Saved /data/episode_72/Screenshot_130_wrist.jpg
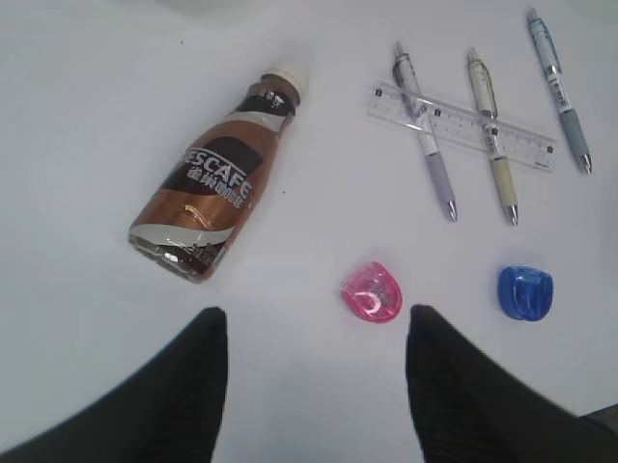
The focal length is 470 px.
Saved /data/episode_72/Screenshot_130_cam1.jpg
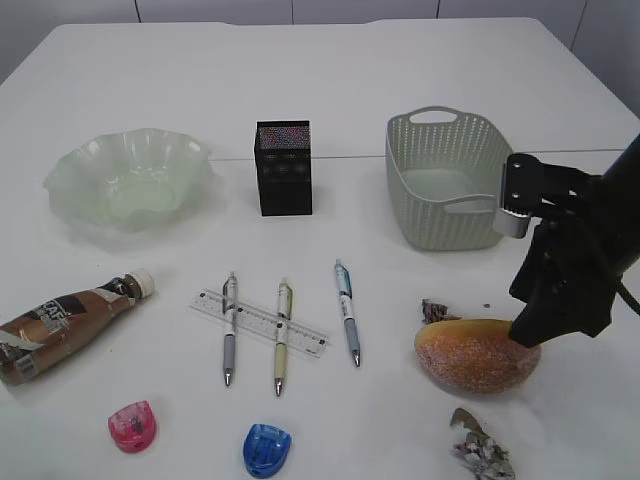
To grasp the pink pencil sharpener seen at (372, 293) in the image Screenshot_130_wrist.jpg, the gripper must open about 3.8 centimeters.
